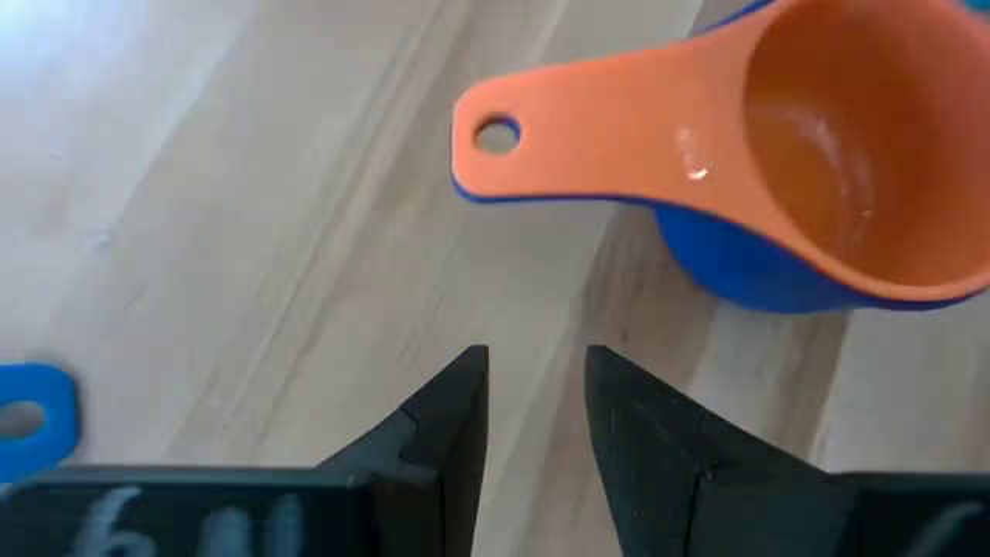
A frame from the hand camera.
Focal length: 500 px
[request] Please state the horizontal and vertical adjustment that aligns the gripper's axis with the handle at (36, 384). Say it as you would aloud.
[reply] Left by thirteen centimetres, down by one centimetre.
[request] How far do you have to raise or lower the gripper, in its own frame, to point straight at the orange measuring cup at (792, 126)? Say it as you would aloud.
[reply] Up by five centimetres.
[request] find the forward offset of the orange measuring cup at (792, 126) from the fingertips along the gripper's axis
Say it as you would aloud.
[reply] Seven centimetres.
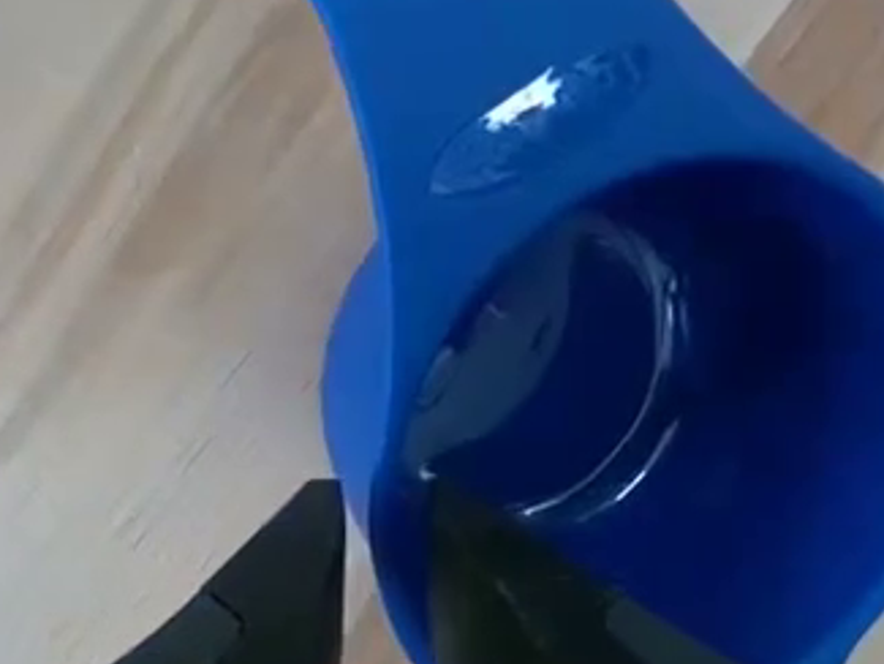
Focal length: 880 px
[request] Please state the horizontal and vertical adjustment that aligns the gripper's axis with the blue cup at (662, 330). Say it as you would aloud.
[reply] Right by five centimetres, up by one centimetre.
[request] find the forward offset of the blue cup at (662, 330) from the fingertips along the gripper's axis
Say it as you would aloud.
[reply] Six centimetres.
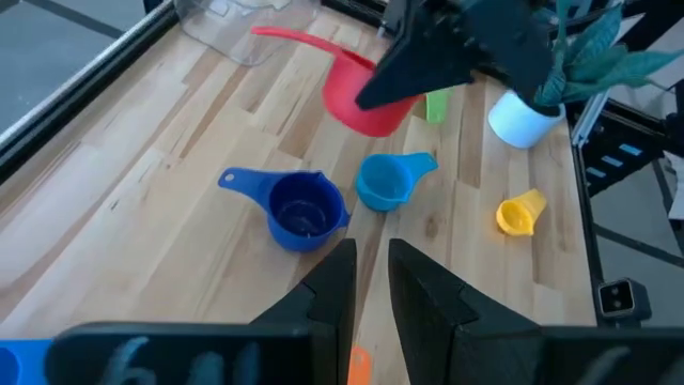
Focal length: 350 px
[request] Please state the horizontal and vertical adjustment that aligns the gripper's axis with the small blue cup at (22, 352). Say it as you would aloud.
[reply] Left by twenty-seven centimetres, down by sixteen centimetres.
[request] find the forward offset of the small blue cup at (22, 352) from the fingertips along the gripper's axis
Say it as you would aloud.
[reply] Twelve centimetres.
